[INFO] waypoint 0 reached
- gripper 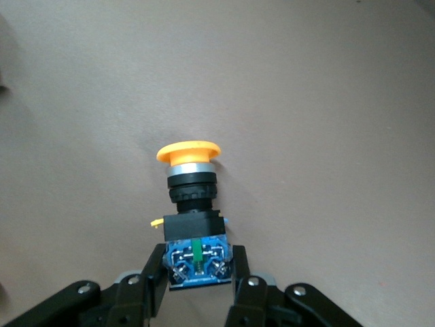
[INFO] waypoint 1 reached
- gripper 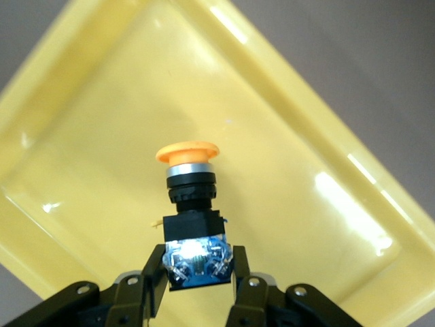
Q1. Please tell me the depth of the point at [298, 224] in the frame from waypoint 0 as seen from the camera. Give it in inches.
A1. 7.0 inches, roughly.

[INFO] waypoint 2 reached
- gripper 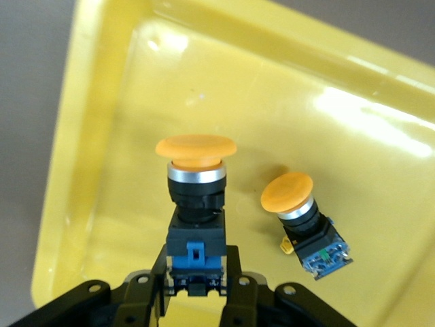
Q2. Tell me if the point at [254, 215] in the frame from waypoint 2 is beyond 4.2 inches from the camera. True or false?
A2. True

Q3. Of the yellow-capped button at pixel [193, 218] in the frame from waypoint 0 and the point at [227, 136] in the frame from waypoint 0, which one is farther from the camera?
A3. It would be the point at [227, 136] in the frame from waypoint 0.

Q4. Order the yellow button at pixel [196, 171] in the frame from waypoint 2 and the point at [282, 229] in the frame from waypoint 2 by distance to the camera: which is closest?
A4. the yellow button at pixel [196, 171] in the frame from waypoint 2

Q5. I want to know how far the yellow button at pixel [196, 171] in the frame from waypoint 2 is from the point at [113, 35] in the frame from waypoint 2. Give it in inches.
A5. 3.9 inches

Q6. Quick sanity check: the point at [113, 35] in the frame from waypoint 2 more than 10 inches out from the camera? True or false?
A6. False

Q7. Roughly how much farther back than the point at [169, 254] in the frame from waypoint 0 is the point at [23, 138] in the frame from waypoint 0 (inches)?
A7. Close to 1.6 inches.

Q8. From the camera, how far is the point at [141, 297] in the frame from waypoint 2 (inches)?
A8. The point at [141, 297] in the frame from waypoint 2 sits about 4.1 inches away.

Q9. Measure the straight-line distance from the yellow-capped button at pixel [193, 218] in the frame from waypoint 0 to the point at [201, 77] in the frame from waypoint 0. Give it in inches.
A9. Looks like 4.0 inches.

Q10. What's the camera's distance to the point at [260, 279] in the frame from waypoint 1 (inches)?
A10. Roughly 4.6 inches.

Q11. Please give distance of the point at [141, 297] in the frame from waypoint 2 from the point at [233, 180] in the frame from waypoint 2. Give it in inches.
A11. I get 4.5 inches.

